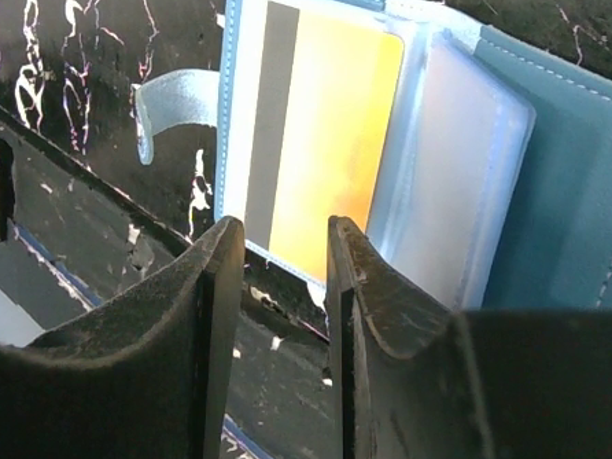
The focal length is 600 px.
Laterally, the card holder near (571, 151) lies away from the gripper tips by 7 cm right.
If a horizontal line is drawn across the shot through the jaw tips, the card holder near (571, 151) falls above it.
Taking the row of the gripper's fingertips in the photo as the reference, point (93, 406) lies below it.
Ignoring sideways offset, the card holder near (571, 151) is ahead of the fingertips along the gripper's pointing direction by 1 cm.
